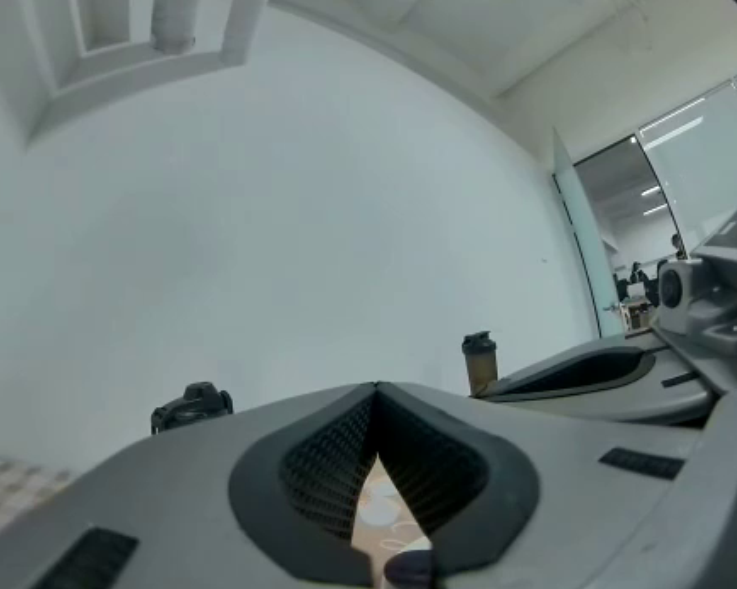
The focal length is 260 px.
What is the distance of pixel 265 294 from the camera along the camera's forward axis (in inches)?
23.22

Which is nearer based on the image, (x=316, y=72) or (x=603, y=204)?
(x=316, y=72)

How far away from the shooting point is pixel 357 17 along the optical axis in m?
1.281

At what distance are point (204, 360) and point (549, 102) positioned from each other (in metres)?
3.705

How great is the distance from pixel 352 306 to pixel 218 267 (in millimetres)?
353

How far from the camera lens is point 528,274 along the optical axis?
1.347 meters

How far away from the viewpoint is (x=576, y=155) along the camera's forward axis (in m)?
2.016

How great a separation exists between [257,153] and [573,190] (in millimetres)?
2375

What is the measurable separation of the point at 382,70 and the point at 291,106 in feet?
2.306

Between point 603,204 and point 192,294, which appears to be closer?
point 192,294

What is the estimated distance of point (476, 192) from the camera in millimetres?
1213

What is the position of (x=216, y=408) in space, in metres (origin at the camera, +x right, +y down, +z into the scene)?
(-0.189, 0.148, 0.294)

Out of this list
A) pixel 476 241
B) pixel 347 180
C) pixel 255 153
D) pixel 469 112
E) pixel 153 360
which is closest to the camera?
pixel 153 360

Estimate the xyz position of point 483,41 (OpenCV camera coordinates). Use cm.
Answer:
(115.6, -252.0, 167.6)

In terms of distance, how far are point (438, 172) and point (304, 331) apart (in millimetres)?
918

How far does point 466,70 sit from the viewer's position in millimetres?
2030

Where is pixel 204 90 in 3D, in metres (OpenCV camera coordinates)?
(-0.503, -0.580, 0.543)

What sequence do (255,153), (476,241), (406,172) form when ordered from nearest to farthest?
(255,153), (406,172), (476,241)

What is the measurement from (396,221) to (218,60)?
841 mm

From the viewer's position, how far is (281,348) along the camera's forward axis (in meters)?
0.589

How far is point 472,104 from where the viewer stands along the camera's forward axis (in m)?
1.969

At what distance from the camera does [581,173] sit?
7.092ft

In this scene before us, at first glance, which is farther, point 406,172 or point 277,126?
point 406,172
